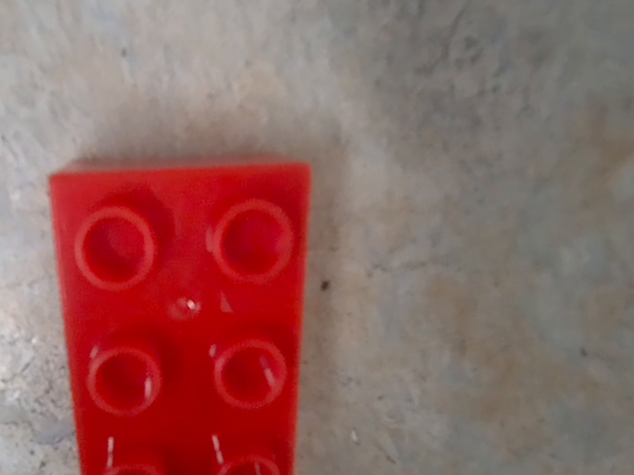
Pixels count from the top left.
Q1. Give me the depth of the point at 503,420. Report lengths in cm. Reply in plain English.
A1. The distance between the lens and the point at 503,420 is 11.1 centimeters.

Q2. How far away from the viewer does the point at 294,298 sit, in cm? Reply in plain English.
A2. The camera is separated from the point at 294,298 by 7.0 centimeters.

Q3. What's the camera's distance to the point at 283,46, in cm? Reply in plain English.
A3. The estimated depth of the point at 283,46 from the camera is 8.4 centimeters.

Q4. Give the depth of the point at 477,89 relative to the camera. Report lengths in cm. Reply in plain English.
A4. The camera is separated from the point at 477,89 by 9.6 centimeters.

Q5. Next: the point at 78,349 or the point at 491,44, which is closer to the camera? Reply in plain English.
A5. Looking at the point at 78,349 and the point at 491,44, the camera sits closer to the point at 78,349.

